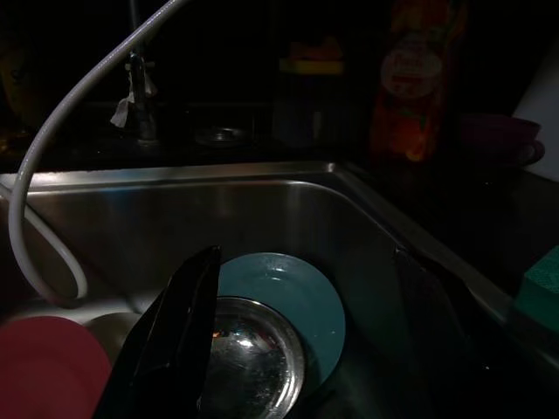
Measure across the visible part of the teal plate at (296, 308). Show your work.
Actual size ≈ 18.8 cm
Edge pixels: (241, 255), (341, 351)
Size in the image = √((341 − 241)² + (351 − 255)²) = 139 px
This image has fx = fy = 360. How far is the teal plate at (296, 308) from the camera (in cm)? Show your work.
Distance from the camera = focal length × actual size ÷ size in the image = 360 × 18.8 ÷ 139 = 48.7 cm
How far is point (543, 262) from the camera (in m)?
0.243
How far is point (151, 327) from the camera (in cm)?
7.3
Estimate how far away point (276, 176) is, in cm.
49.0
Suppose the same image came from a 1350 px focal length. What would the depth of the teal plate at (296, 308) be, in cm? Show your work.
Distance from the camera = focal length × actual size ÷ size in the image = 1350 × 18.8 ÷ 139 = 182.6 cm
